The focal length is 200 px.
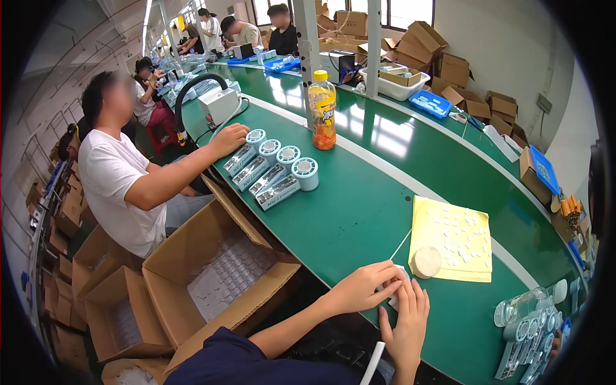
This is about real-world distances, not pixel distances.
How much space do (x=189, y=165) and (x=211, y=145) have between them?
0.312 ft

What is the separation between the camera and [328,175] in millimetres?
489

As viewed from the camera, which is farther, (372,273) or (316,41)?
(316,41)

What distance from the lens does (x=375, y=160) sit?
50.7 cm

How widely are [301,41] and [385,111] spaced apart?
514 mm

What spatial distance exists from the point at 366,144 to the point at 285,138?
45.9 centimetres

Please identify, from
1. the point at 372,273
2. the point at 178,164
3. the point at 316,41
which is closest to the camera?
the point at 372,273

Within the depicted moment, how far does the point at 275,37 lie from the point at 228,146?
1.794m

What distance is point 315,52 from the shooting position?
39.6cm

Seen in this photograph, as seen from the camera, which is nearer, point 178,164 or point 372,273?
point 372,273

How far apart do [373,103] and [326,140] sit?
414 mm

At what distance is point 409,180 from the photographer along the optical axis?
44.7cm

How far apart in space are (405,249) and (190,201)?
2.741 ft

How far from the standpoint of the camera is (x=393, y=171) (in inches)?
18.56

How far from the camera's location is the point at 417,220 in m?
0.369

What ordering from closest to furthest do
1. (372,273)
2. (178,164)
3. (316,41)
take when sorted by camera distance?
1. (372,273)
2. (316,41)
3. (178,164)

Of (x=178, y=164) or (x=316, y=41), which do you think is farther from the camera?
(x=178, y=164)

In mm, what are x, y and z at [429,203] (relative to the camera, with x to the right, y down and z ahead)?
(290, 33, 384)

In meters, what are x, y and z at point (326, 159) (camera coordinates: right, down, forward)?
(0.064, -0.081, 0.530)

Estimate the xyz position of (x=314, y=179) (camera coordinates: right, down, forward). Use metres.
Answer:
(0.026, -0.023, 0.454)

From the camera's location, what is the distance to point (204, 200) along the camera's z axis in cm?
80.4

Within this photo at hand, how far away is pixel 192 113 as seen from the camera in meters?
1.035

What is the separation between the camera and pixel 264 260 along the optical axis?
740 millimetres
